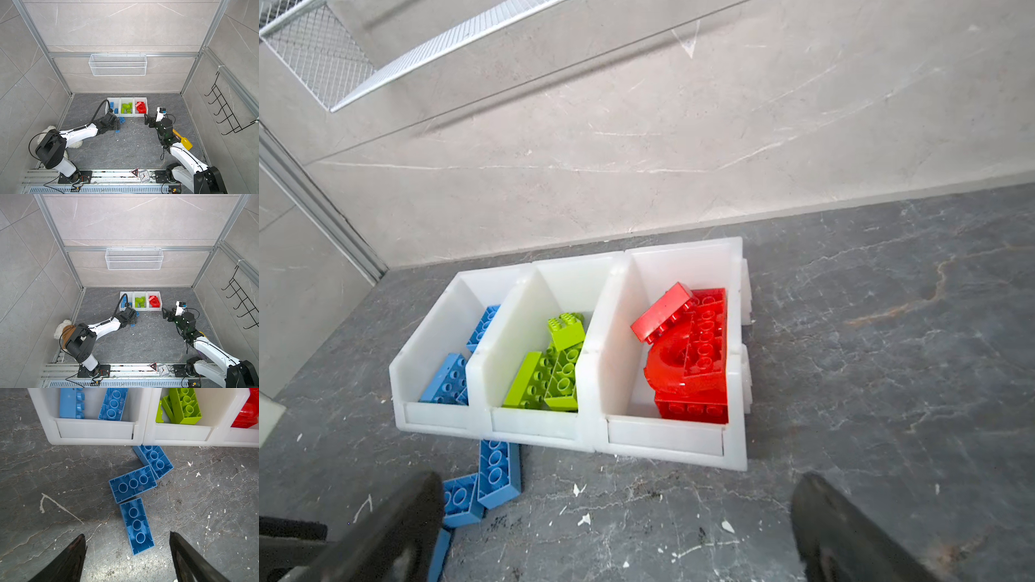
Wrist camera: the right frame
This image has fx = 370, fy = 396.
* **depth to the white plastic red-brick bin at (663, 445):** 28.3 cm
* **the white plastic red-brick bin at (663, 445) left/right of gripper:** right
